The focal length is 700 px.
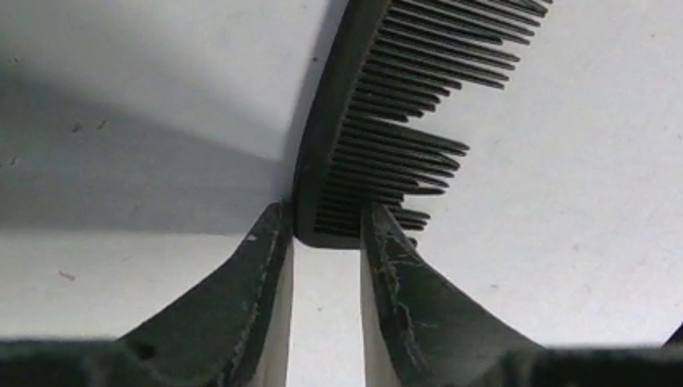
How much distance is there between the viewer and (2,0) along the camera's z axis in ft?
0.375

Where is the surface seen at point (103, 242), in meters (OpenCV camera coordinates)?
(-0.051, 0.010, 0.152)

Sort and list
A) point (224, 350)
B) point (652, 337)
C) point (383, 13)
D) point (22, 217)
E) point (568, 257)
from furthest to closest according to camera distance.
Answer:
point (652, 337), point (568, 257), point (22, 217), point (383, 13), point (224, 350)

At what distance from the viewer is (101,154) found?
0.449 feet

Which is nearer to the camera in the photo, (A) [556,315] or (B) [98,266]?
(B) [98,266]

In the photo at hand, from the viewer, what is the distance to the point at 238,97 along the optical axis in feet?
0.434

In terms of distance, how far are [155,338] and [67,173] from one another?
0.236 ft

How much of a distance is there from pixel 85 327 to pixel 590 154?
12.2 centimetres

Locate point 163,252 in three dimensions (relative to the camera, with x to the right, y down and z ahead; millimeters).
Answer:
(-39, 13, 156)

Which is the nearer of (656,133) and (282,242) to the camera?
(282,242)

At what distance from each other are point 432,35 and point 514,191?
47 mm

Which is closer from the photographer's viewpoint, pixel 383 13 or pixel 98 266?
pixel 383 13

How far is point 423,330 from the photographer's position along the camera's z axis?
0.081 metres

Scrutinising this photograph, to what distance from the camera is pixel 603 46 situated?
0.135 metres

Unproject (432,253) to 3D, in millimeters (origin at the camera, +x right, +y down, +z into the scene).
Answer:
(21, 14, 167)

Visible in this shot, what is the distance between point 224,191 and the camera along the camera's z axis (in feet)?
0.481

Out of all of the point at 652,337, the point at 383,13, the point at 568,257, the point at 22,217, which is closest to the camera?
the point at 383,13

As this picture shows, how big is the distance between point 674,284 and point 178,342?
0.493 ft

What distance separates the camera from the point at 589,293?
0.183m

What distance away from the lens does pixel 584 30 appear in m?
0.132

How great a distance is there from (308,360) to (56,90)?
96 mm

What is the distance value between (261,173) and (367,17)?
41 mm

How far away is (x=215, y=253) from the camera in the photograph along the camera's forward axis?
15.8cm
